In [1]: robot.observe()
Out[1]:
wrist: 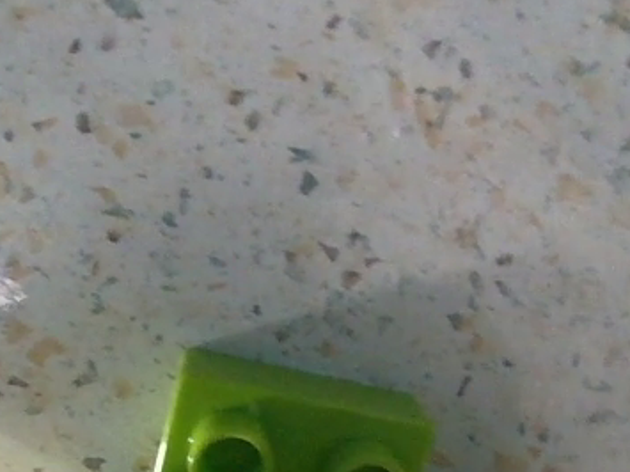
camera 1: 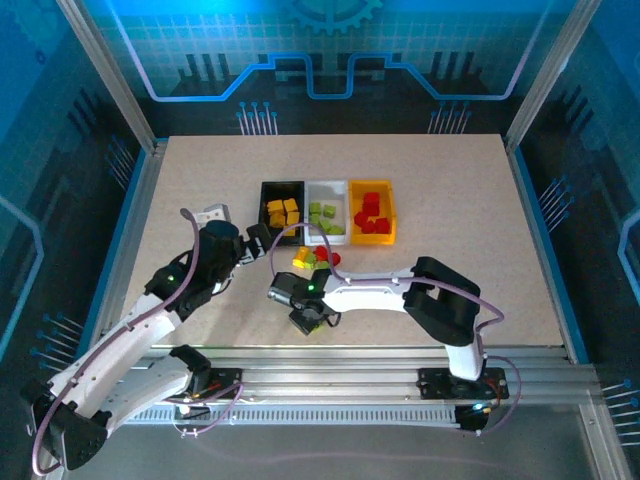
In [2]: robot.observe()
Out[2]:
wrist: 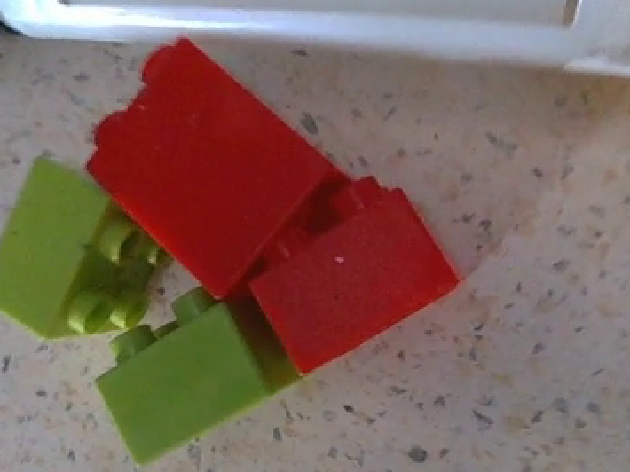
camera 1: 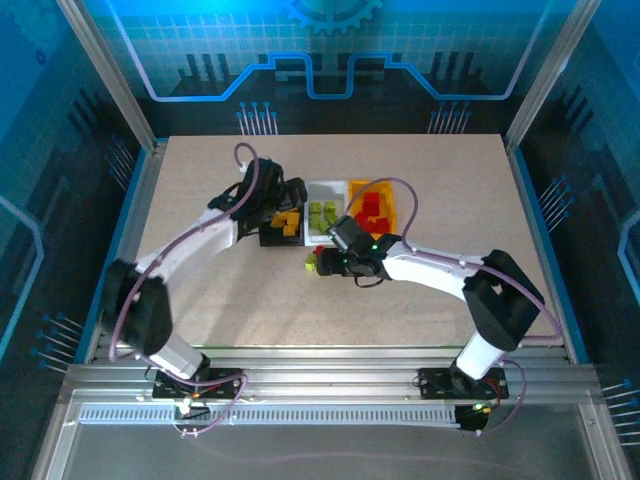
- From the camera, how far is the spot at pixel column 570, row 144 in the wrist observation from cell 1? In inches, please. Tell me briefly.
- Estimated at 3.5 in.
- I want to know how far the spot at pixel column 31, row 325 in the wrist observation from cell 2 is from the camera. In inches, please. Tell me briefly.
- Maybe 5.2 in.
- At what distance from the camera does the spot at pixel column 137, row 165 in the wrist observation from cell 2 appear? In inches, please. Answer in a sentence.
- It's about 5.1 in away.
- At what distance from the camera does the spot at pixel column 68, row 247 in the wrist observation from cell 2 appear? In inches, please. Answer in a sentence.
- The depth is 5.2 in.
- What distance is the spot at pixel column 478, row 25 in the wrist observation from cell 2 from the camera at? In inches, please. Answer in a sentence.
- That's 4.5 in.
